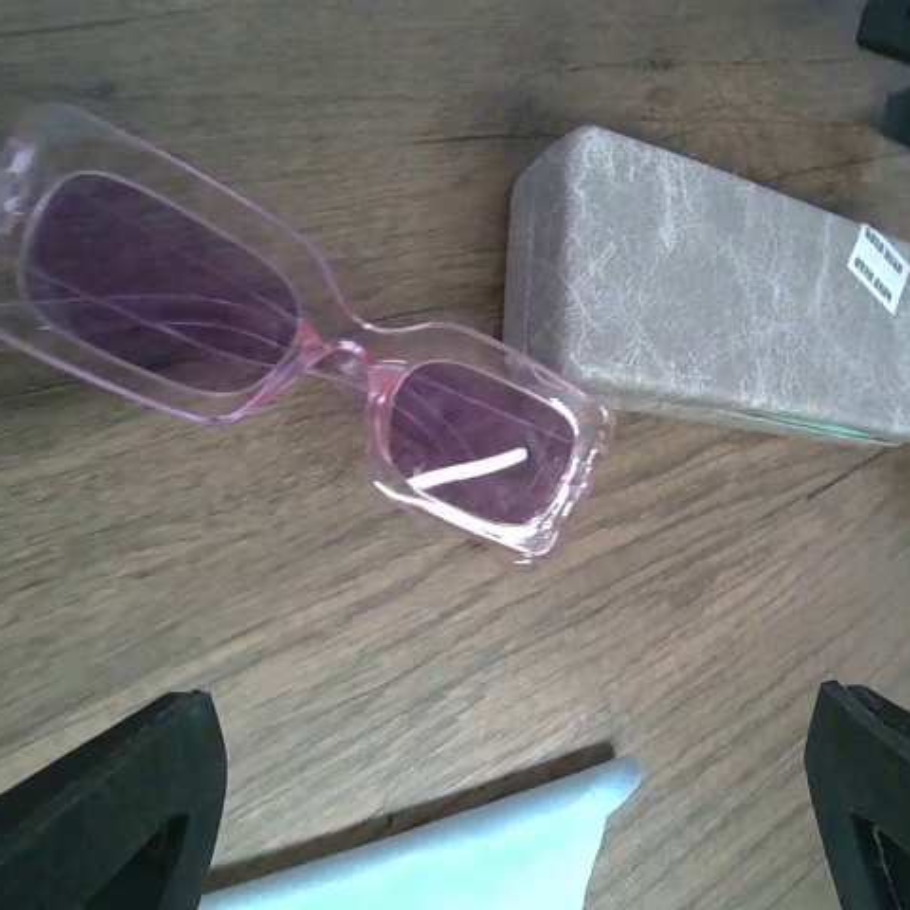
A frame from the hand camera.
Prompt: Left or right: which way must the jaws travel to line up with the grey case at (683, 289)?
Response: Right!

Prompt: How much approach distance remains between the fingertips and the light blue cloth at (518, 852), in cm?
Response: I'd say 6.5 cm.

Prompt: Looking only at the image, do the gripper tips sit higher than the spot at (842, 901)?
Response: Yes.

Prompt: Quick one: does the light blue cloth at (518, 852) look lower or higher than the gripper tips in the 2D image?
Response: The light blue cloth at (518, 852) is lower in the 2D image.

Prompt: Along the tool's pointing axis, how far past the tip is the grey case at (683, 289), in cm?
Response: That'd be 12.6 cm.

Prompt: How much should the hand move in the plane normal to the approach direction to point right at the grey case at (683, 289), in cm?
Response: Move the gripper 4.5 cm to the right and 3.0 cm up.

